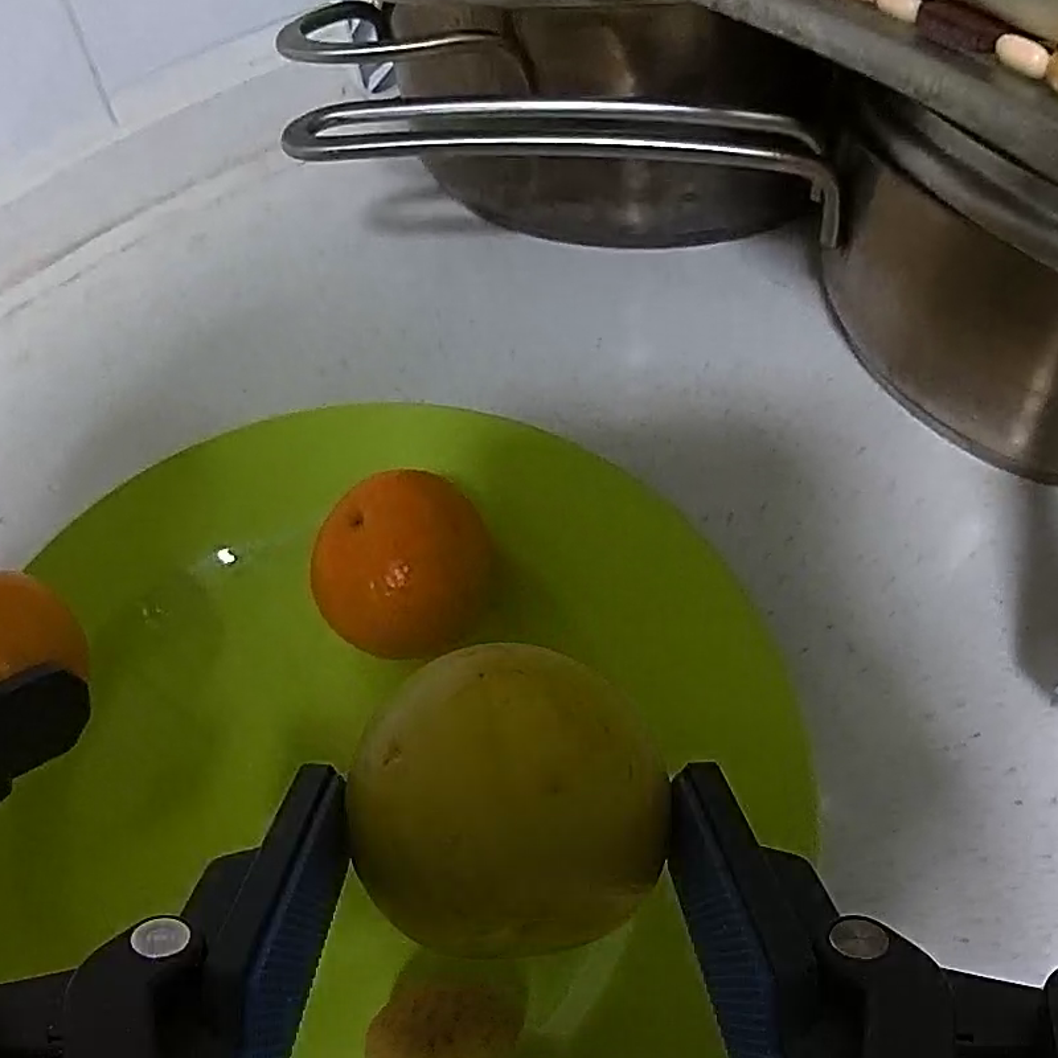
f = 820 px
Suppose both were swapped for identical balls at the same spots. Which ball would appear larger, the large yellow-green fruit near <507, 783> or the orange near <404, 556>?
the large yellow-green fruit
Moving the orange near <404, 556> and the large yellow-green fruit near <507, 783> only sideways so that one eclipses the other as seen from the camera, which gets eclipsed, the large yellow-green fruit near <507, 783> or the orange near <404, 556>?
the orange
